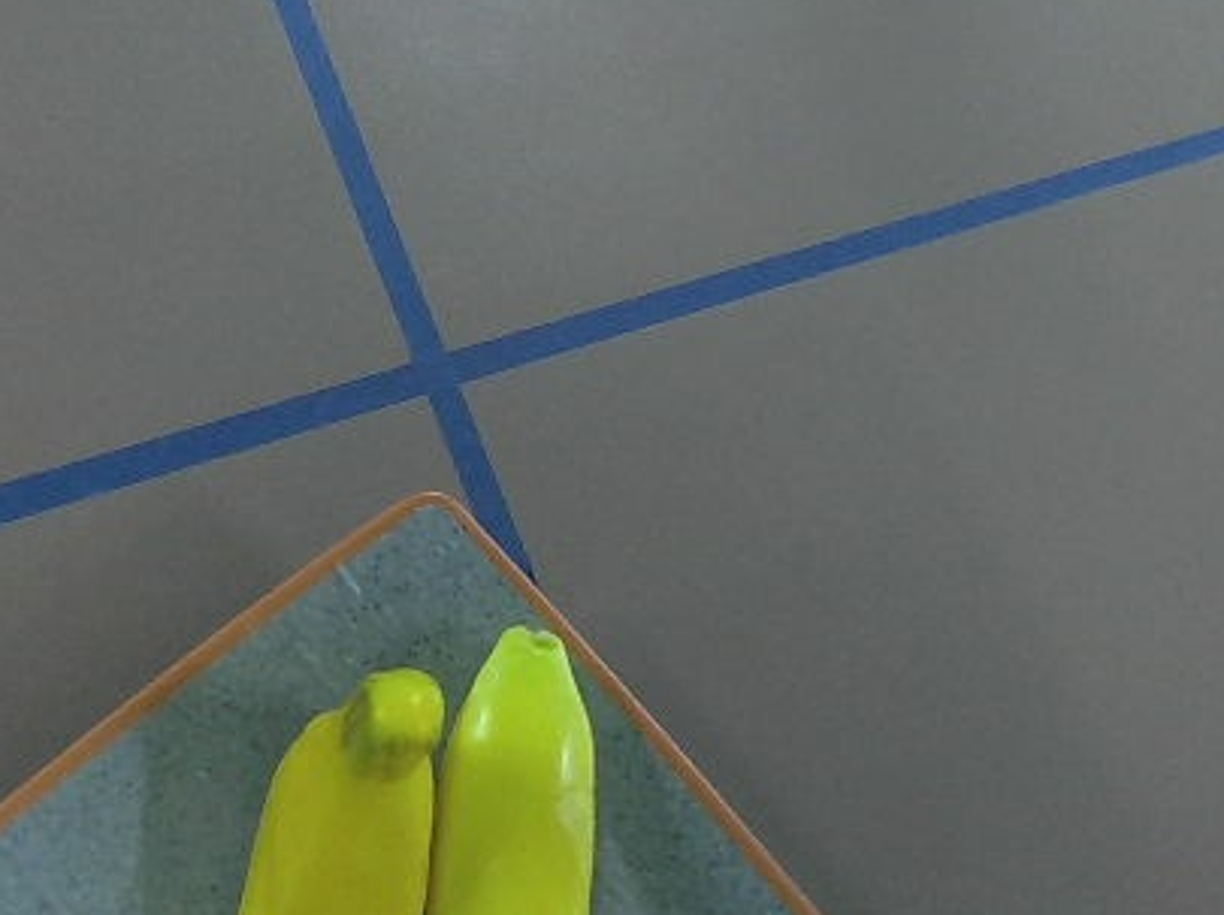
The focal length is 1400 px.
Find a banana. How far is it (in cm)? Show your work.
Location: (336, 886)
Opposite edges: (258, 838), (426, 856)
Size in the image = √((426 - 258)² + (856 - 838)²) = 169 px
True size ≈ 3.4 cm
Distance = focal length · true size / size in the image = 1400 · 3.4 / 169 = 28.2 cm
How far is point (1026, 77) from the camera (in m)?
0.52
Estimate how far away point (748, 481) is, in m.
0.42
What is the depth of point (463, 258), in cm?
41.6
